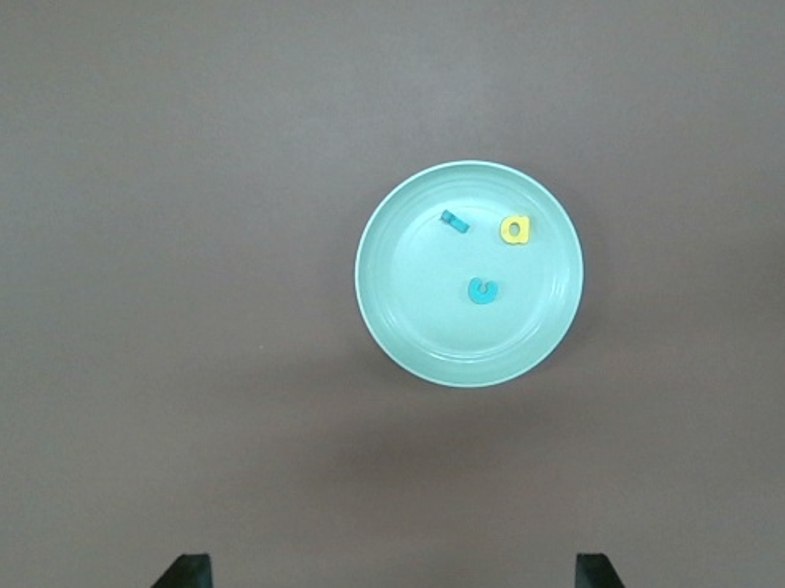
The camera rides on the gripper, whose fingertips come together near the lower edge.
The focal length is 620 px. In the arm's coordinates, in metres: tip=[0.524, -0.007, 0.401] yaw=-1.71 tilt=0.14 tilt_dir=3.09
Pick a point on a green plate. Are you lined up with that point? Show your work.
Green plate: pixel (398, 305)
Going straight down, the gripper lands at: (417, 302)
Offset right in the picture ≈ -0.017 m
Offset up in the picture ≈ -0.002 m
Picture right, in the arm's axes = (cos(yaw), sin(yaw)) = (cos(-1.71), sin(-1.71)) = (-0.139, -0.990)
Picture up, in the arm's axes = (-sin(yaw), cos(yaw)) = (0.990, -0.139)
Move = offset right · picture right + offset up · picture up = -0.017 · (-0.139, -0.990) + (-0.002) · (0.990, -0.139) = (0.000, 0.017) m
Target = tip + move = (0.524, -0.007) + (0.000, 0.017) = (0.524, 0.010) m
Distance to move = √(0.000² + 0.017²) = 0.017 m
Lined up (within 0.02 m)? 0.017 < 0.02, so yes
